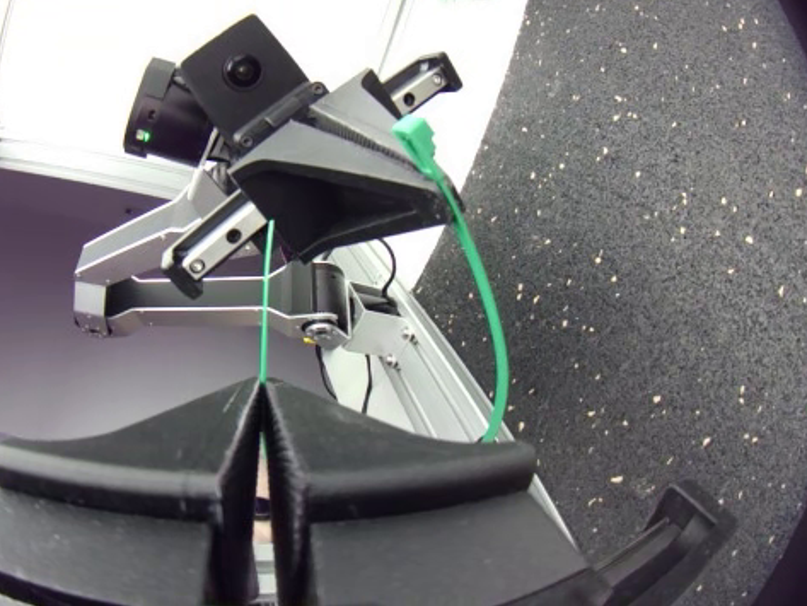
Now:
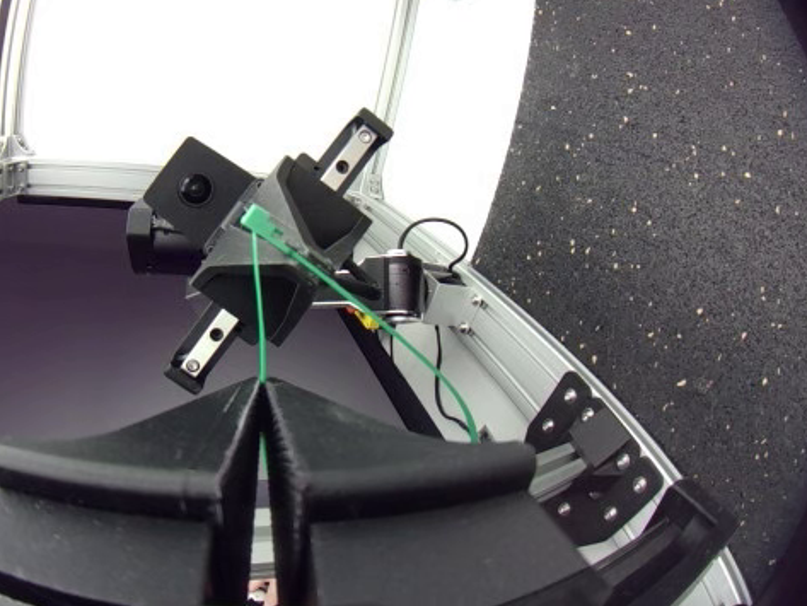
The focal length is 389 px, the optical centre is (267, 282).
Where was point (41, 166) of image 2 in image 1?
[10, 141]
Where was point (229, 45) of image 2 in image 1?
[204, 34]
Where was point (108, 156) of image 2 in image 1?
[74, 136]
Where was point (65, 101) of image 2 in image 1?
[39, 78]
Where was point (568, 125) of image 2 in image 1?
[538, 151]
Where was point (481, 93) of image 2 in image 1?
[455, 107]
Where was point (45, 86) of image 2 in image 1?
[22, 61]
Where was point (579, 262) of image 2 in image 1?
[524, 310]
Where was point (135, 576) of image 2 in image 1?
on the gripper
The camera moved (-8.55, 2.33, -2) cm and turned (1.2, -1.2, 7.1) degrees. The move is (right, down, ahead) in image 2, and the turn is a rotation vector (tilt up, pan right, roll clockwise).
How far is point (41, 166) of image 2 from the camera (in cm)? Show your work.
Same point in image 1: (10, 141)
Lens distortion: too large to triangulate
Depth ~ 63.4 cm
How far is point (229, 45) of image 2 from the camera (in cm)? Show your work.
Same point in image 1: (204, 34)
Lens distortion: too large to triangulate
Depth ~ 63.2 cm
